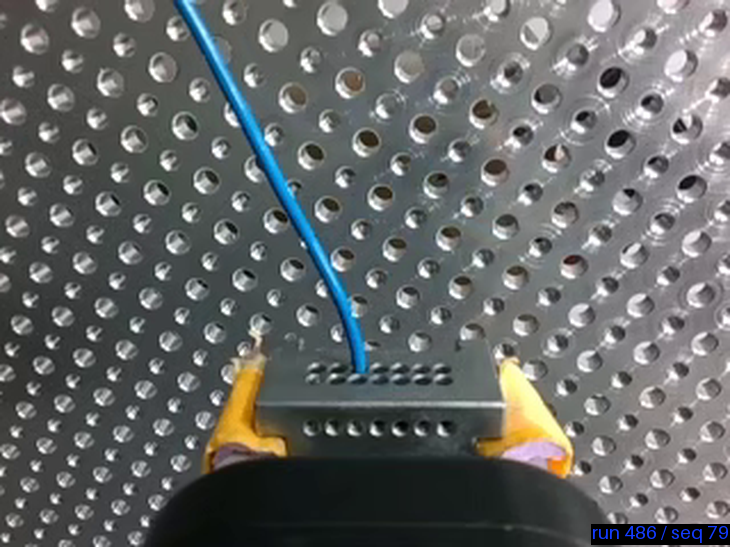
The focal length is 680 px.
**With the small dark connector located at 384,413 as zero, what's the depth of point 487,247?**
around 13.7 centimeters

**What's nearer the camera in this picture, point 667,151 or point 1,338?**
point 667,151

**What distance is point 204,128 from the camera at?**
around 24.0 centimeters

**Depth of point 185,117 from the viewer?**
around 24.1 centimeters

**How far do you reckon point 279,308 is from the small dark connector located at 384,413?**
around 16.3 centimeters

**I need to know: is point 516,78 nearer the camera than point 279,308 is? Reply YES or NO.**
YES

